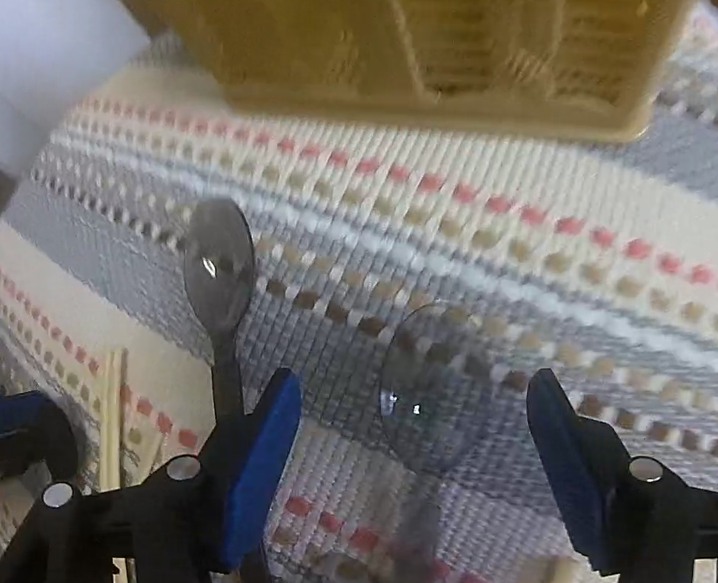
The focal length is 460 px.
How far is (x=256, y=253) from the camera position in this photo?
0.180 metres

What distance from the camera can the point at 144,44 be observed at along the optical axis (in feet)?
1.722

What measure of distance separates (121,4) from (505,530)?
668 millimetres

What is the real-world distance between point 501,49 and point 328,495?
0.155 meters

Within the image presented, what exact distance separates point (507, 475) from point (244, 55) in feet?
0.564

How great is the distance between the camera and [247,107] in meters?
0.190

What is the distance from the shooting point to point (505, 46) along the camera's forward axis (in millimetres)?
109

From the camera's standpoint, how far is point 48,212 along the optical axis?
232 mm

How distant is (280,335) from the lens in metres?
0.169

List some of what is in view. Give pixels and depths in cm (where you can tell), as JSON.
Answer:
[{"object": "chopsticks", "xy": [112, 425], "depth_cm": 18.3}, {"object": "dark grey spoon", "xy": [220, 262], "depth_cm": 18.4}, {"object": "clear plastic spoon", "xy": [431, 388]}]

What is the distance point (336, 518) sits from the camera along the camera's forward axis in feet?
0.485

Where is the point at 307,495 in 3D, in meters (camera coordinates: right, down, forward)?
(-0.020, 0.073, 0.152)

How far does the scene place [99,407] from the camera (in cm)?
18.7

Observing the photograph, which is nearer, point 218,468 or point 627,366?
point 218,468

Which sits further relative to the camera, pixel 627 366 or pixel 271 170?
pixel 271 170

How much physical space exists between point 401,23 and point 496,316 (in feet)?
0.322

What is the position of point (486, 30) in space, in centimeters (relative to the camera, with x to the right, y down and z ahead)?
(3.3, -7.1, 10.5)

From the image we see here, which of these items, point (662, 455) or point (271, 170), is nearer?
point (662, 455)
